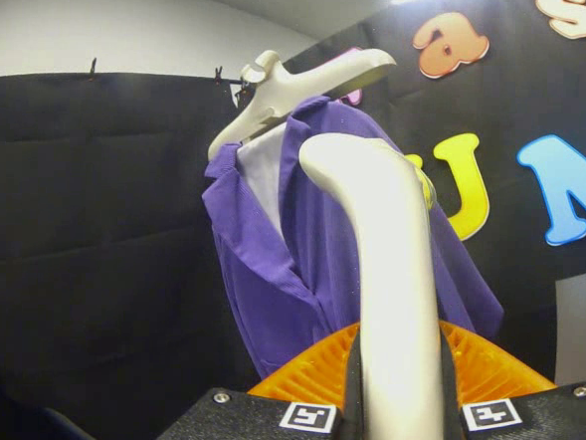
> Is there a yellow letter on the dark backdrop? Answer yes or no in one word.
Yes
> If I'm looking through this camera, how far away is the spot at 388,248 (m)? Round it.
0.13 meters
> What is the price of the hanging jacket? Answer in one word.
Unknown
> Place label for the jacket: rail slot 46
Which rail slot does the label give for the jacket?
Rail slot 46
> Please report the distance between the lens and the purple garment at 270,259. Use m. Round it.
0.42 meters
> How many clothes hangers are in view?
There is one clothes hanger in view.
